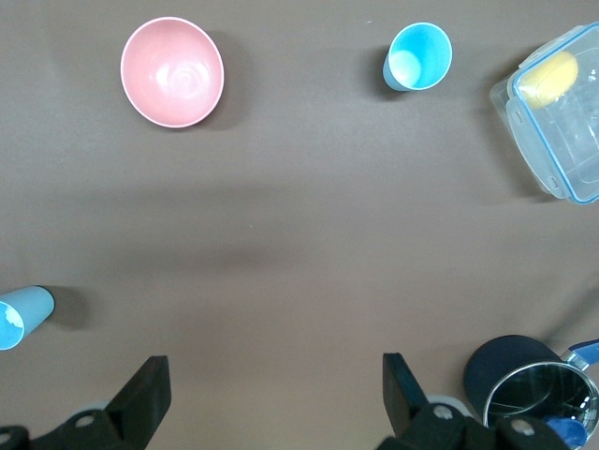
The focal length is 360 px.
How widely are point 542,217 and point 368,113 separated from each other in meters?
0.315

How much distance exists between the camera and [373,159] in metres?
0.537

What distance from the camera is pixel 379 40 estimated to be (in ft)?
1.646

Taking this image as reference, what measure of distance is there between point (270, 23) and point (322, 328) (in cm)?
46.6

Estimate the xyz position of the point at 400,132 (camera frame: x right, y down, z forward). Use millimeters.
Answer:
(144, -137, 528)

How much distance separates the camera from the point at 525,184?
543 millimetres

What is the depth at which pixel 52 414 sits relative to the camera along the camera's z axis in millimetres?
640

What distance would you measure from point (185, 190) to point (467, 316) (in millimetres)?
493

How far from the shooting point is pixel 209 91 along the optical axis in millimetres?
498

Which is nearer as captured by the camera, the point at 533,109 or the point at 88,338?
the point at 533,109

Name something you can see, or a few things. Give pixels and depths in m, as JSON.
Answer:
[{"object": "pink bowl", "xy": [173, 72], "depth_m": 0.500}]

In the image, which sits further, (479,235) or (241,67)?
(479,235)

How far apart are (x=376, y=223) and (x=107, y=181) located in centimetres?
41.7

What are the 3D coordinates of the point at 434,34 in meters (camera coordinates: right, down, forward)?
(0.163, -0.235, 0.440)

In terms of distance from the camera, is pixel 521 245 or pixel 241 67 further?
pixel 521 245

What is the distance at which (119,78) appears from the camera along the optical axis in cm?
51.5

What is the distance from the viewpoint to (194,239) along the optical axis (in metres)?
0.567

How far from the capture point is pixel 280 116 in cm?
52.5
